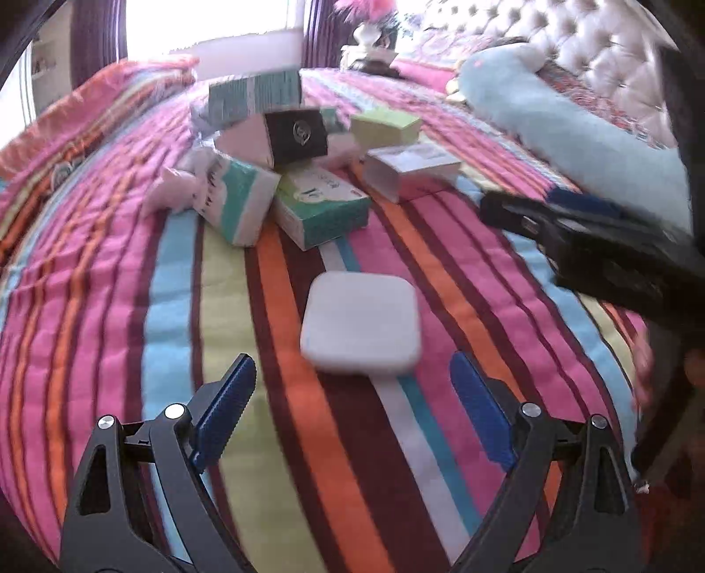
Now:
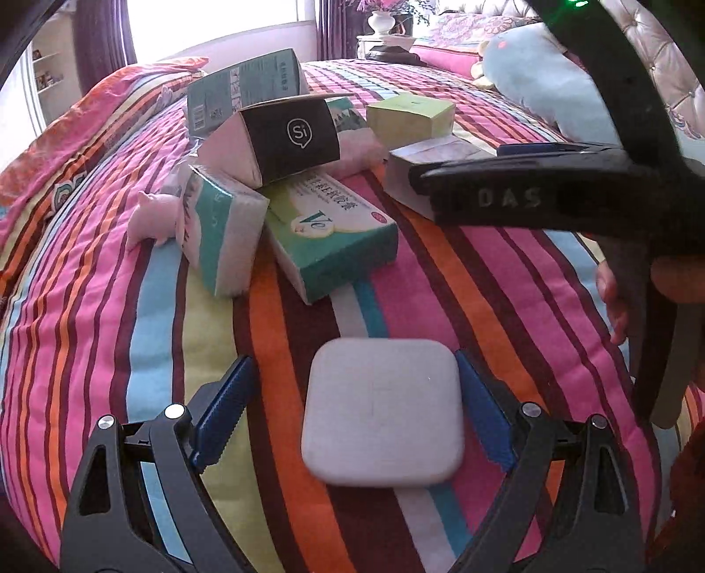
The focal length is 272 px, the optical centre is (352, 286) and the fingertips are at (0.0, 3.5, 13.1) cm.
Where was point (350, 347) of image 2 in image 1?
[338, 277]
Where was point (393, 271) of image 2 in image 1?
[364, 232]
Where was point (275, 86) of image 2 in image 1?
[282, 95]
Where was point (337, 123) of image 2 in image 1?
[327, 127]
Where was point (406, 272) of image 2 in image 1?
[375, 233]
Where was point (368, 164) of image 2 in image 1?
[348, 161]
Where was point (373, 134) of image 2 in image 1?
[354, 138]
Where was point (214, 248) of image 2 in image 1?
[237, 209]
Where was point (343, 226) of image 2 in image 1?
[331, 197]
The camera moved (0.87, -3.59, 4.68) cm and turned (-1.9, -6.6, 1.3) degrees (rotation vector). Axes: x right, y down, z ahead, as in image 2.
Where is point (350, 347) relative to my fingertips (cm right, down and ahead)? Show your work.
Same point in image 1: (338, 277)
Lens distortion: small
Without the rotation = (338, 277) rotated by (1.9, 6.6, -1.3) degrees = (369, 268)
Disparity in y = 268 - 347 = -79 px
Pixels from centre = 268 - 286 = -18 px
Depth = (focal length * move down - pixels from centre * move ahead) / disparity = (272 * (-3.59) - (-18) * 4.68) / (-79) = (-976.48 - (-84.24)) / (-79) = -892.24 / (-79) = 11.3 cm
Right of the camera = (x - centre x) * depth / focal length = (350 - 352) * 11.3 / 272 = -0.1 cm
Down from the camera = (y - centre y) * depth / focal length = (347 - 286) * 11.3 / 272 = 2.5 cm
Offset = (right, down, depth) - fingertips = (-0.1, 2.5, 11.3) - (0.0, 3.5, 13.1) = (-0.1, -1.0, -1.8) cm
Would the fingertips close on that exact spot? maybe
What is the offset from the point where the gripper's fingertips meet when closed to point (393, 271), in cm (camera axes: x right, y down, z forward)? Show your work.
Same point in image 1: (364, 232)
Lens distortion: small
Without the rotation = (364, 232) rotated by (1.9, 6.6, -1.3) degrees = (395, 221)
Disparity in y = 221 - 271 = -50 px
Pixels from centre = 221 - 286 = -65 px
Depth = (focal length * move down - pixels from centre * move ahead) / disparity = (272 * (-3.59) - (-65) * 4.68) / (-50) = (-976.48 - (-304.2)) / (-50) = -672.28 / (-50) = 13.4 cm
Right of the camera = (x - centre x) * depth / focal length = (393 - 352) * 13.4 / 272 = 2.0 cm
Down from the camera = (y - centre y) * depth / focal length = (271 - 286) * 13.4 / 272 = -0.7 cm
Offset = (right, down, depth) - fingertips = (2.0, -0.7, 13.4) - (0.0, 3.5, 13.1) = (2.0, -4.2, 0.3) cm
Would the fingertips close on that exact spot? no
